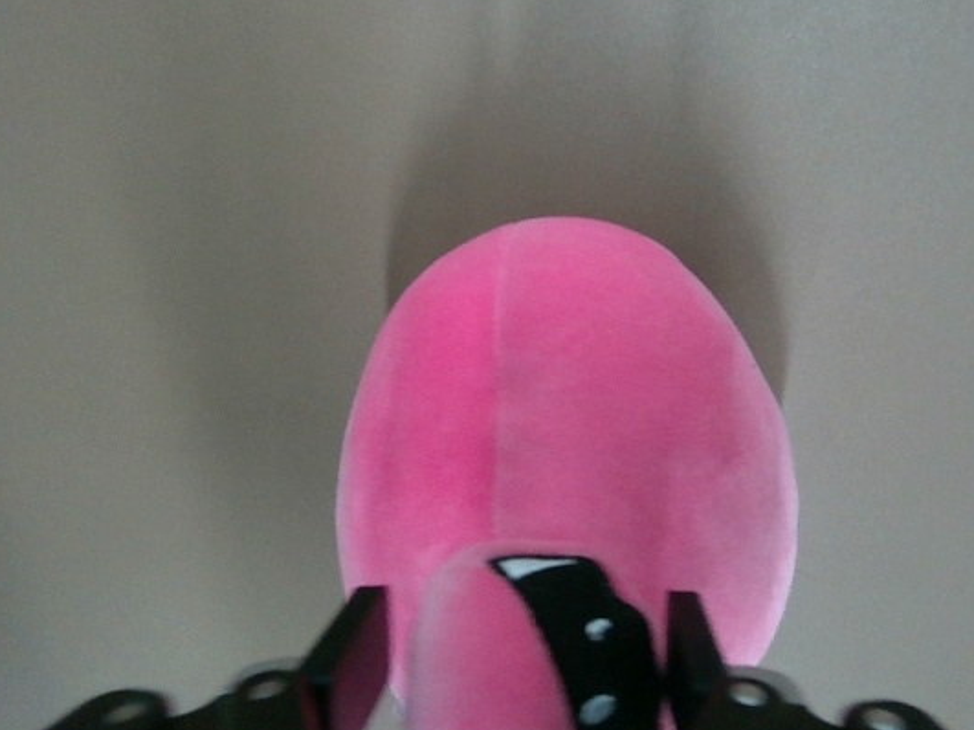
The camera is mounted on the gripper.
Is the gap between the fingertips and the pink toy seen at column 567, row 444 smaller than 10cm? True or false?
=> true
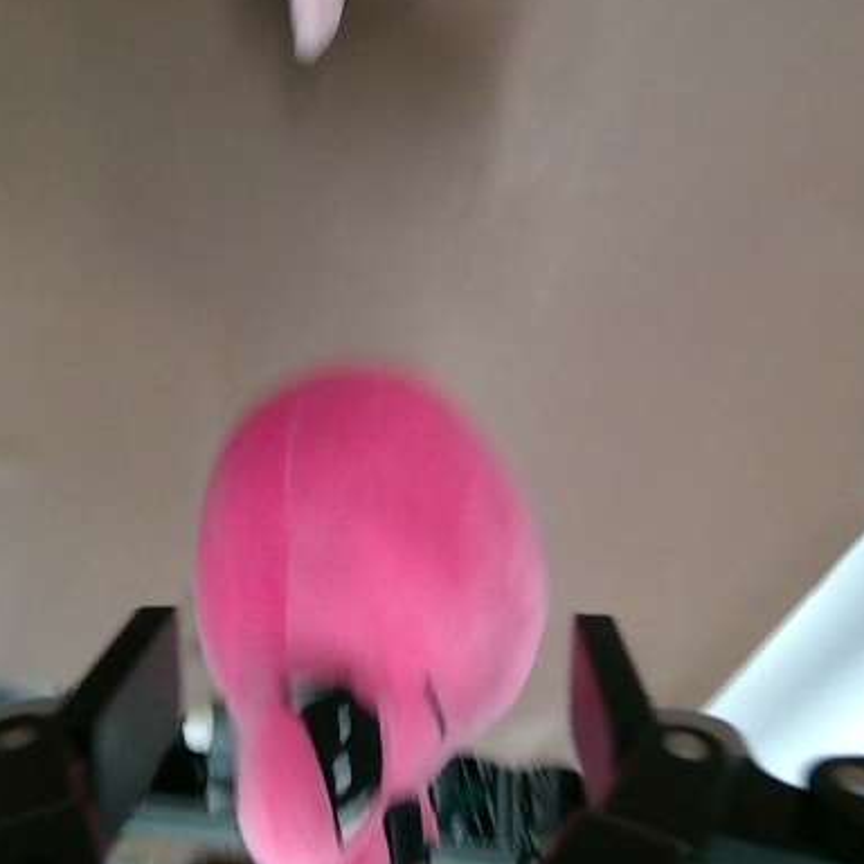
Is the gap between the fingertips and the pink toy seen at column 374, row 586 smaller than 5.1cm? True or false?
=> false
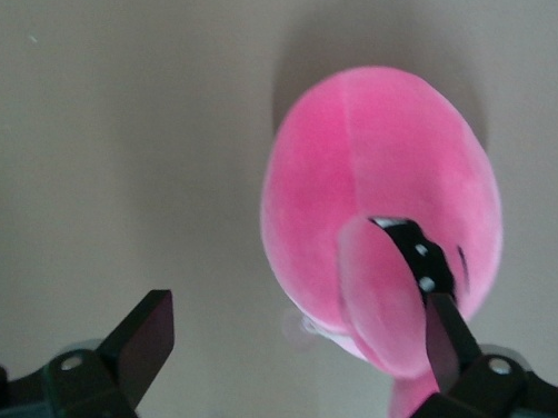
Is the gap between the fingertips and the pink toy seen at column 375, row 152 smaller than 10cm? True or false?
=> true
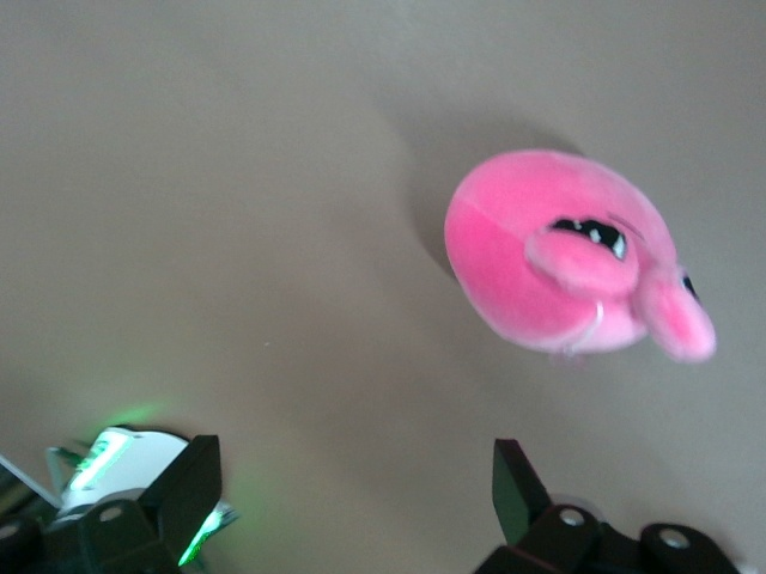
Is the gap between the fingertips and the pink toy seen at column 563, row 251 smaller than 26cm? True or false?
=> true
